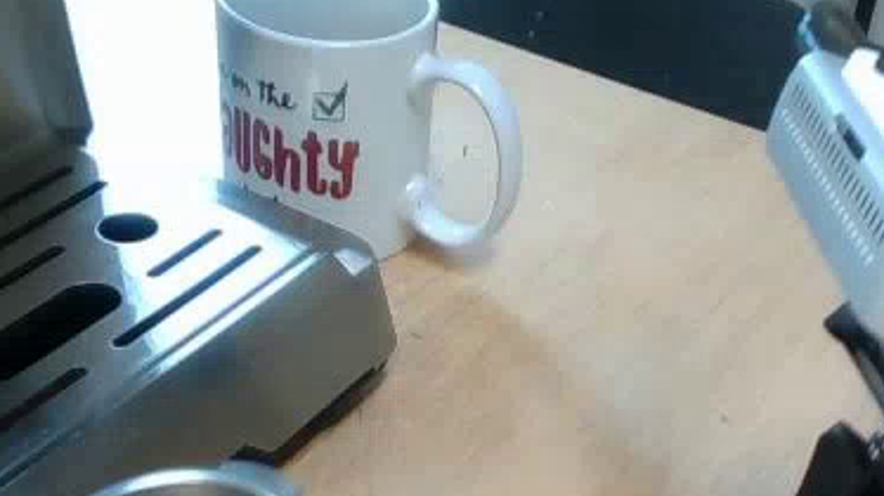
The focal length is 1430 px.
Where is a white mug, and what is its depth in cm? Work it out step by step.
Pixel: (334, 69)
Edge pixels: (220, 109), (506, 96)
Apparent size = √((506 - 220)² + (109 - 96)²) = 286 px
Actual size ≈ 10.7 cm
Distance = focal length · actual size / apparent size = 1430 · 10.7 / 286 = 53.5 cm
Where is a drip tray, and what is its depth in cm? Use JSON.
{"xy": [65, 334], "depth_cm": 42.9}
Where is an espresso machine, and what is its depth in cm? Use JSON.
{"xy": [8, 324], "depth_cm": 41.6}
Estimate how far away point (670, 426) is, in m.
0.502
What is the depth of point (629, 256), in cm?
58.6
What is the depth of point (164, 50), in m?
0.681
